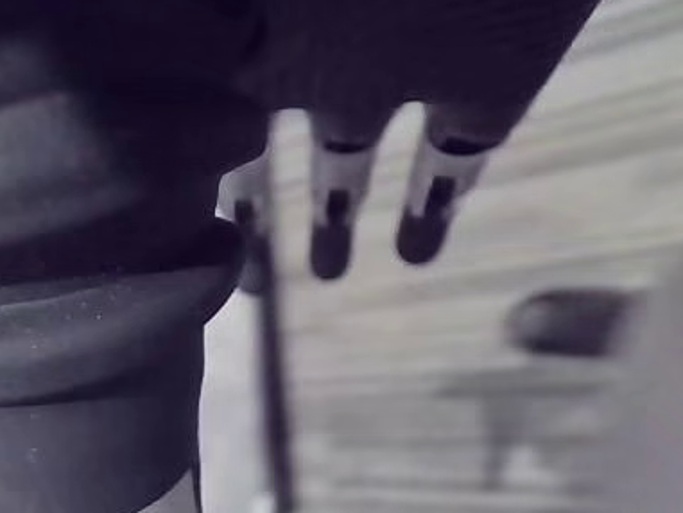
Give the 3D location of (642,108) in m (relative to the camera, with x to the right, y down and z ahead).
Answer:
(0.283, -0.136, 0.575)

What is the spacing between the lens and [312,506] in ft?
2.102

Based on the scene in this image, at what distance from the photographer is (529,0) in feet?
0.273

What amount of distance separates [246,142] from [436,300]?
575 millimetres

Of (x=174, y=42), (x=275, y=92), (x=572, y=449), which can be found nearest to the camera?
(x=174, y=42)

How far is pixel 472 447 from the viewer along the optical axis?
0.576 metres

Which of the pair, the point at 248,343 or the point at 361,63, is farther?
the point at 248,343

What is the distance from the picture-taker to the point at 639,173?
561 mm

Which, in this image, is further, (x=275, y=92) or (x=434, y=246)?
(x=434, y=246)

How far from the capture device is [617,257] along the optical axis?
21.69 inches

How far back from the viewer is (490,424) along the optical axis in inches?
22.52

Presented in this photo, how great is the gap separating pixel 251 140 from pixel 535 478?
56.8 centimetres

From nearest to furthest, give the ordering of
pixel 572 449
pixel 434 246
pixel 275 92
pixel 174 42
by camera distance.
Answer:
pixel 174 42 → pixel 275 92 → pixel 434 246 → pixel 572 449

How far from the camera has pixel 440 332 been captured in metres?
0.617

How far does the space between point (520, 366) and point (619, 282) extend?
4.68 inches

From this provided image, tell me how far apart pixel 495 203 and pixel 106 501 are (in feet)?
1.930

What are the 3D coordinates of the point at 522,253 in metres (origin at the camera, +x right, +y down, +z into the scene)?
(0.185, 0.000, 0.592)

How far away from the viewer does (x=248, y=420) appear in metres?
0.698

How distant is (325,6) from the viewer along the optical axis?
68 millimetres

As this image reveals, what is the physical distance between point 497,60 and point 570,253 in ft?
1.693

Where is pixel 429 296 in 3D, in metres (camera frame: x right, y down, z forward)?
(0.099, 0.047, 0.631)

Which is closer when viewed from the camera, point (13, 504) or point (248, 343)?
point (13, 504)

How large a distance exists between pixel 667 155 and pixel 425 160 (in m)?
0.493
